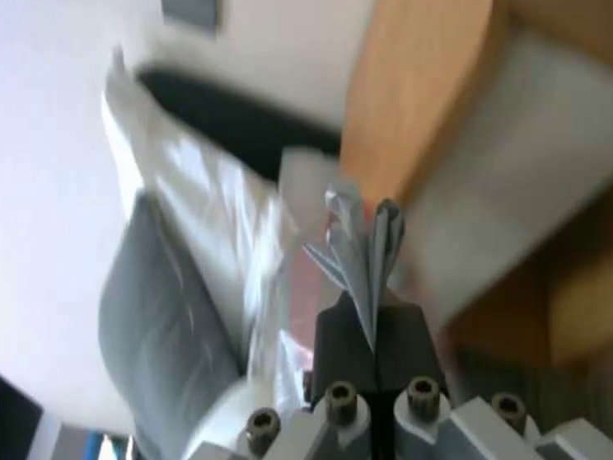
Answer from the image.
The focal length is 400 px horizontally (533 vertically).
Give the depth of the spot at x=121, y=100 relative to the camera. Use a full sentence. -> The camera is separated from the spot at x=121, y=100 by 720 mm.
How far from the camera would you say the spot at x=258, y=132 is? Use a full sentence. -> The depth of the spot at x=258, y=132 is 794 mm.
Tell me the distance between the spot at x=121, y=100 and the spot at x=585, y=121. Use a full sentence. -> The direct distance between the spot at x=121, y=100 and the spot at x=585, y=121 works out to 693 mm.
